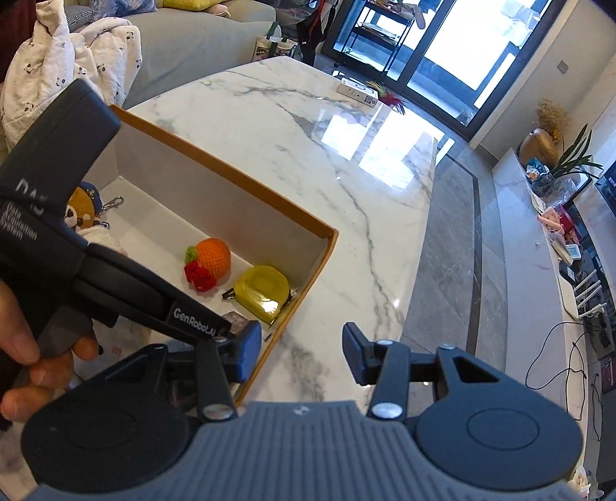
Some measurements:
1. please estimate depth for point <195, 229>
0.321 m
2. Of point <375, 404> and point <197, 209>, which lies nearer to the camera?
point <375, 404>
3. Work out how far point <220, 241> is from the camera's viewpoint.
0.283 m
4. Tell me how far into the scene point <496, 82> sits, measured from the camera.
1.772 m
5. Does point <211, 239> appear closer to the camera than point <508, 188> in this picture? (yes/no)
yes
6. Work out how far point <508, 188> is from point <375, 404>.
2.182 m
